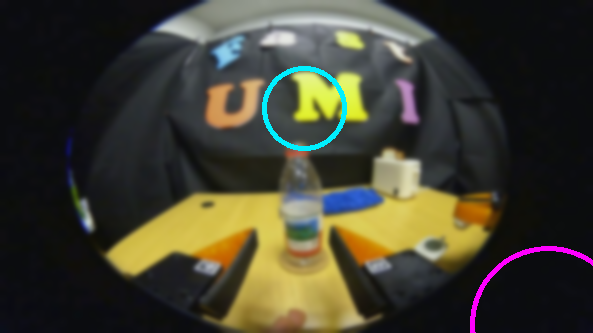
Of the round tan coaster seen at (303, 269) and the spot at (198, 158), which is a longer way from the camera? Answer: spot at (198, 158)
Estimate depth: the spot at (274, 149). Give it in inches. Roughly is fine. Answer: 22
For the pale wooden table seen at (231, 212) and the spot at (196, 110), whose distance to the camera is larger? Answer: spot at (196, 110)
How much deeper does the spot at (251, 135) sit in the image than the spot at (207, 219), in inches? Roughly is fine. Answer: 9
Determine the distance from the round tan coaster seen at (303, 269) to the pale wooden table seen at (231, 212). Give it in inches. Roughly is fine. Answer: 11
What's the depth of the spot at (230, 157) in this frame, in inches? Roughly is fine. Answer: 21
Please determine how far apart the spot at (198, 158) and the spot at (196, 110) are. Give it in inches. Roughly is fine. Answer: 10
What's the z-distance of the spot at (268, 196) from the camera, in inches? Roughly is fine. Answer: 21
